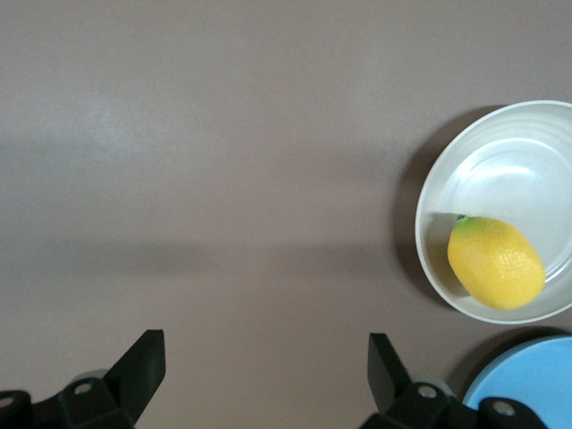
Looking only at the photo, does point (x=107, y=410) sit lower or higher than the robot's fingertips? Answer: lower
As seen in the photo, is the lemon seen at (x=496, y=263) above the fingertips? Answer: yes
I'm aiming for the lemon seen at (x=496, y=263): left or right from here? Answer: right
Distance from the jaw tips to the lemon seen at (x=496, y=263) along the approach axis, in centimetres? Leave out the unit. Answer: 10.4
